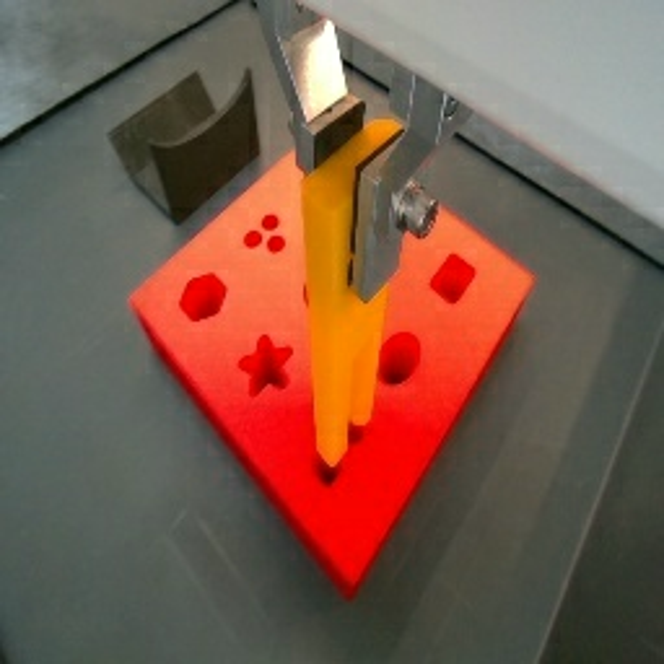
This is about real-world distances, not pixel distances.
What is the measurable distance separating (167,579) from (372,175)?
0.256 meters

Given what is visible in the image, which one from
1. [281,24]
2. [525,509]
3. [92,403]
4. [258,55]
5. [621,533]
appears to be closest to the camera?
[281,24]

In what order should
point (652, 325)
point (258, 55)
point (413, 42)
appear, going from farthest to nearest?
point (258, 55)
point (652, 325)
point (413, 42)

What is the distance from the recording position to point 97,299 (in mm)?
375

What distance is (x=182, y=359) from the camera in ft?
0.953

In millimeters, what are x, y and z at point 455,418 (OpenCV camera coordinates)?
(90, 43, 280)

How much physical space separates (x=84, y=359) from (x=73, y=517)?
10.4 centimetres

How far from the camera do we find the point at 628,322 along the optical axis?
36.5 centimetres

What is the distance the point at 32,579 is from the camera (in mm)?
275

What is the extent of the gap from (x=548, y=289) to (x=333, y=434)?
0.277 metres

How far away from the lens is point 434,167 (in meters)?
0.454

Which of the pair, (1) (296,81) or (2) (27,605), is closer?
(1) (296,81)

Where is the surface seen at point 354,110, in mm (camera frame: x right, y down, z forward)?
(10, -55, 132)

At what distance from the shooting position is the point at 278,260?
33.0cm

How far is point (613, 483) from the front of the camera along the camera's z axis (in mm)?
296

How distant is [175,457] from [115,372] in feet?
0.276

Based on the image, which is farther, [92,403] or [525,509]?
[92,403]

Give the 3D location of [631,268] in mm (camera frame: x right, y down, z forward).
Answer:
(300, -49, 392)

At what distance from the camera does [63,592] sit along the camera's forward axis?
0.889 ft

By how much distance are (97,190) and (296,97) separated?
1.319ft

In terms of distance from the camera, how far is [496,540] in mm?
285

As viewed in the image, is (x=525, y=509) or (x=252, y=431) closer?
(x=252, y=431)

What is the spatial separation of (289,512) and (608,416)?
0.264 metres
